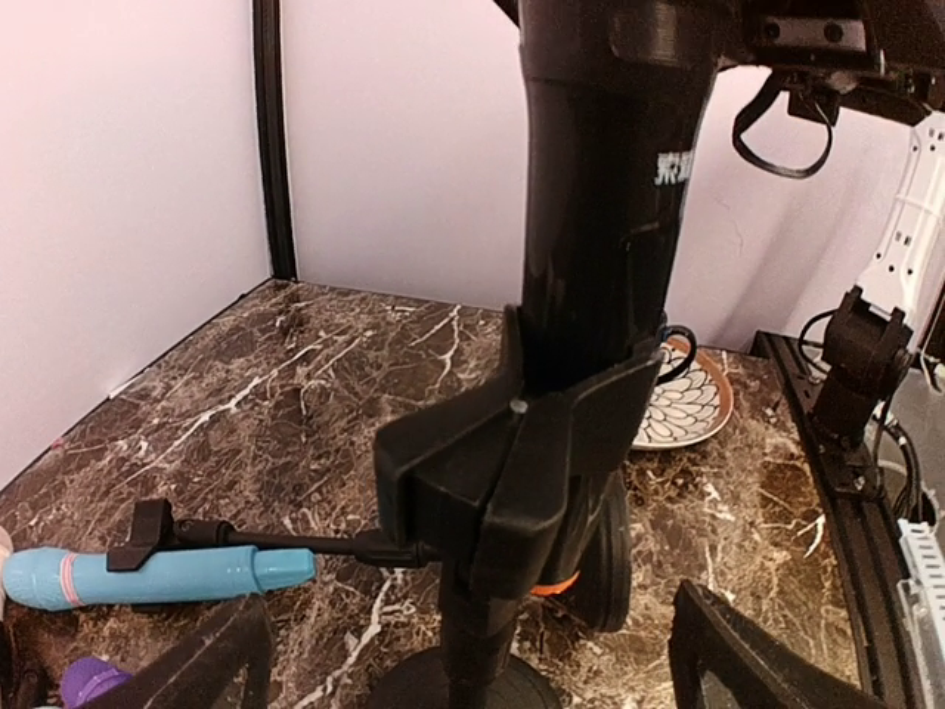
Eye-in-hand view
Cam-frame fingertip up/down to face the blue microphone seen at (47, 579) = Down.
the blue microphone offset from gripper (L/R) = Left 0.272 m.
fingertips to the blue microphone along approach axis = 0.088 m.
